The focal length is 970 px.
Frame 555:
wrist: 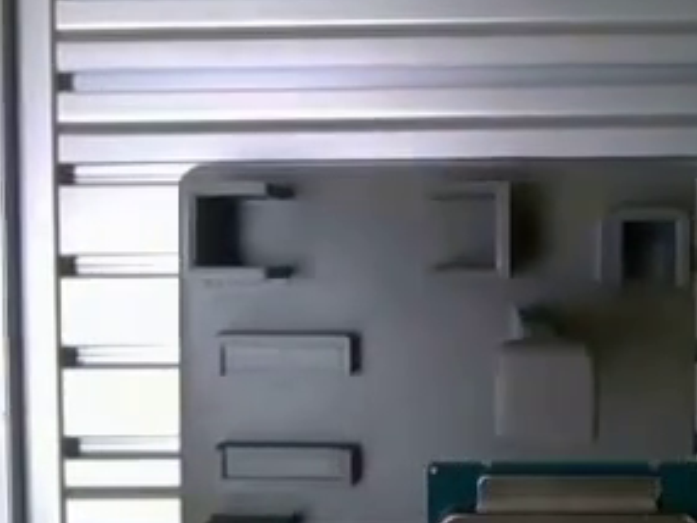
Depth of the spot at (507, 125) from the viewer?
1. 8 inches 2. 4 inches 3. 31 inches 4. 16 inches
4
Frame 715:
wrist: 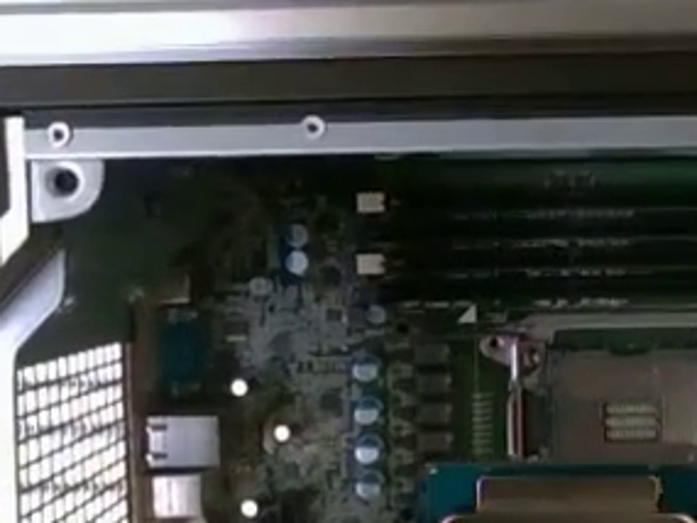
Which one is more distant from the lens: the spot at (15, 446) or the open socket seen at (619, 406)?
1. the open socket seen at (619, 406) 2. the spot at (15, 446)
1
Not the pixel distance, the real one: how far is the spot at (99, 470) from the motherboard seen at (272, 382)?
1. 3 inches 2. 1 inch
1
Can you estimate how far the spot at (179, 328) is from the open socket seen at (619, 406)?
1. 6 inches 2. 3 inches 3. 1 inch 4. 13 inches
1
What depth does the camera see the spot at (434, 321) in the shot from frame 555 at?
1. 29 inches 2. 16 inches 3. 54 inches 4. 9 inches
2
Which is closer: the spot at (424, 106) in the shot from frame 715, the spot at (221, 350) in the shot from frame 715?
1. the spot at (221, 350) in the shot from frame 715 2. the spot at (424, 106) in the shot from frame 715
2
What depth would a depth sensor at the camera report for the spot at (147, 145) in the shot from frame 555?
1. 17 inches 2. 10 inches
1
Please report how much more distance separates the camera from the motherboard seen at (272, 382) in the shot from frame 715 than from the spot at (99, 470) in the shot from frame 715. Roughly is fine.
2 inches
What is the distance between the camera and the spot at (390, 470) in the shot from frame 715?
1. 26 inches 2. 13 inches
2
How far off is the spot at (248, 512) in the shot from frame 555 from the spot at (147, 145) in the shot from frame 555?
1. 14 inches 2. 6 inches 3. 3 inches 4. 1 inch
2
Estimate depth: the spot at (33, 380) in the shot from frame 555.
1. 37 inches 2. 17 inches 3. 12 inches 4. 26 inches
2
